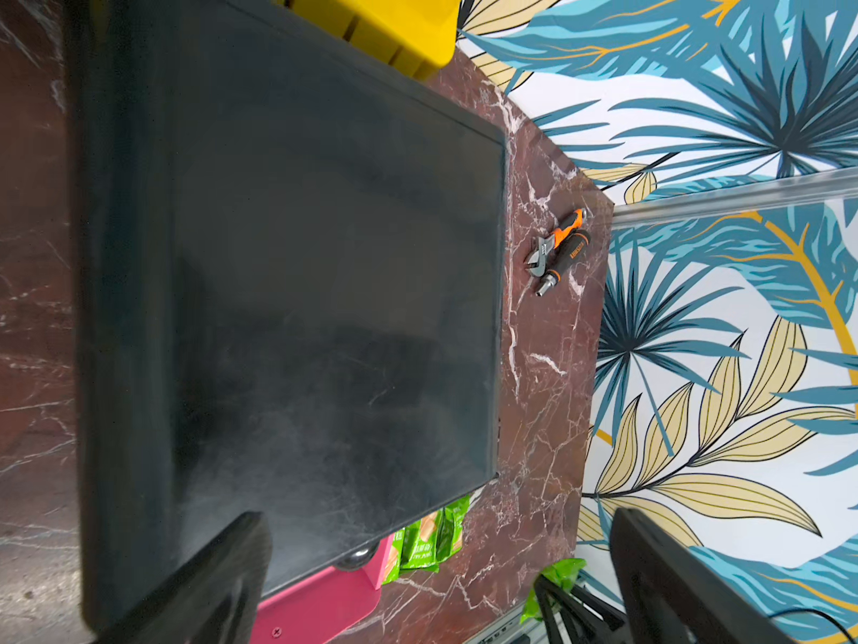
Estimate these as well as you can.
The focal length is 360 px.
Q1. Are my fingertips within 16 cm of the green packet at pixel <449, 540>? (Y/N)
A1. N

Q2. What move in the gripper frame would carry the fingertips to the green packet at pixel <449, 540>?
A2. 1.3 cm right, then 32.4 cm down, then 21.0 cm forward

